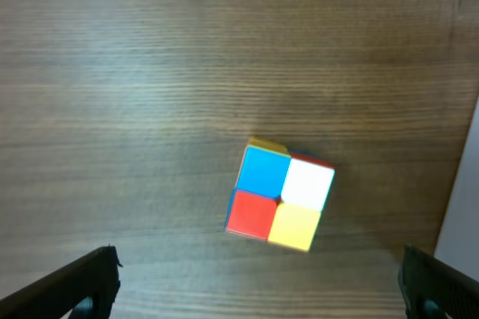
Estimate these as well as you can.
Prompt: The coloured cube near (x=284, y=178) — how wide is it in reality? Tell me briefly.
Response: The coloured cube near (x=284, y=178) is roughly 4.9 centimeters across.

